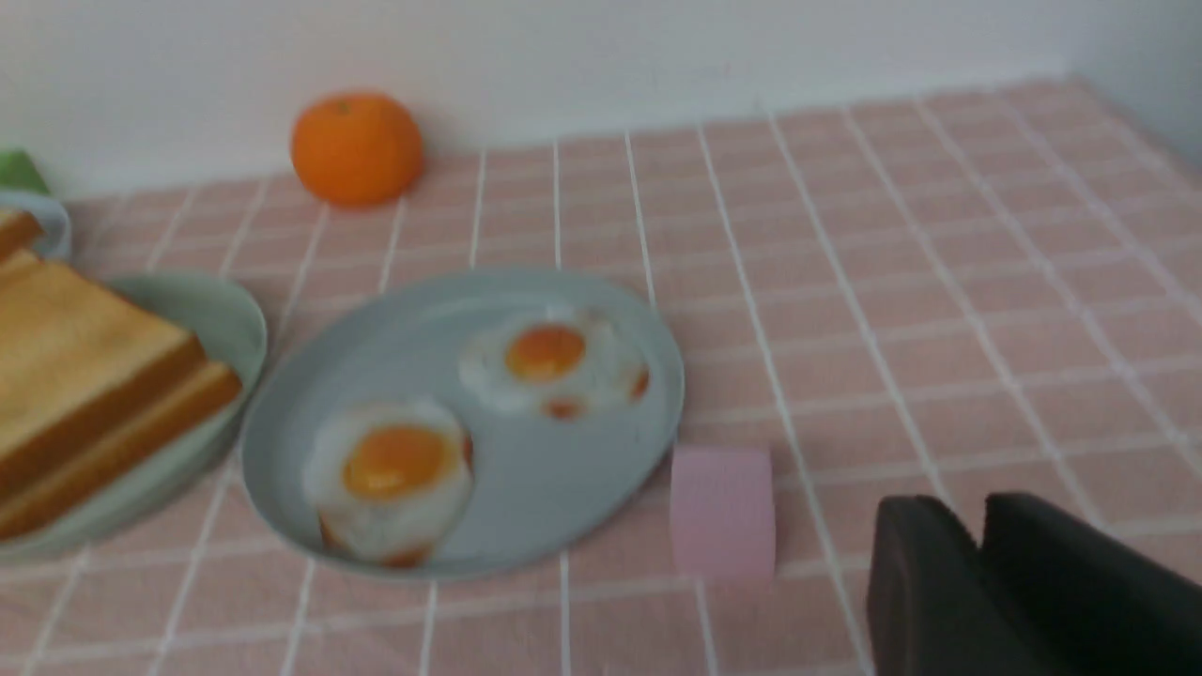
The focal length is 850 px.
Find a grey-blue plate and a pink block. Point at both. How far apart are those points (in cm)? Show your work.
Grey-blue plate: pixel (561, 472), depth ≈ 34.4 cm
Pink block: pixel (724, 517), depth ≈ 27.9 cm
Offset in the image plane ≈ 5.8 cm
Depth offset = 34.4 − 27.9 = 6.5 cm
Total distance = √(offset in the image plane² + depth offset²) = √(5.8² + 6.5²) = 8.7 cm
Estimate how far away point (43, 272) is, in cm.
41.5
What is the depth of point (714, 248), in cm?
45.8
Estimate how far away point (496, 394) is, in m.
0.38
